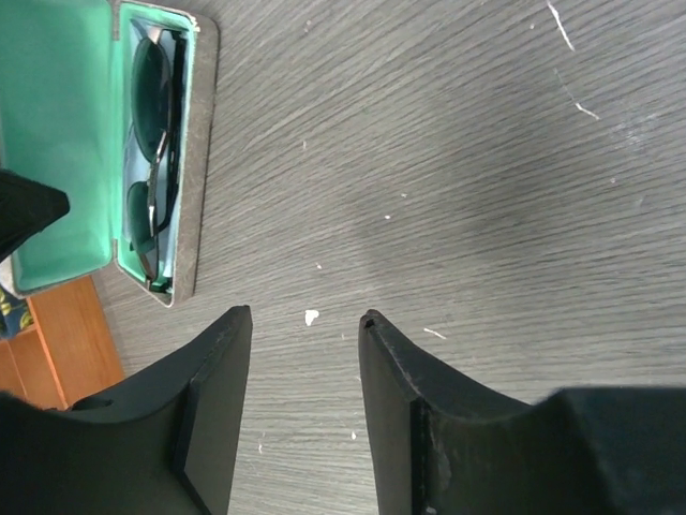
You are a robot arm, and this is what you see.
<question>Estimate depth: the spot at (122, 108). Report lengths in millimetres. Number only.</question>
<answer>250</answer>
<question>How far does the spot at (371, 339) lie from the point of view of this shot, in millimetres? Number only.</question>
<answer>115</answer>
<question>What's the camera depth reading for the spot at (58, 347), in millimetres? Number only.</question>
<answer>331</answer>
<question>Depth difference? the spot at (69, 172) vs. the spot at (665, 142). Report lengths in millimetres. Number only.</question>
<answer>108</answer>
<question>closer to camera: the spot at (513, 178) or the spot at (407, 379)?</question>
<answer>spot at (407, 379)</answer>
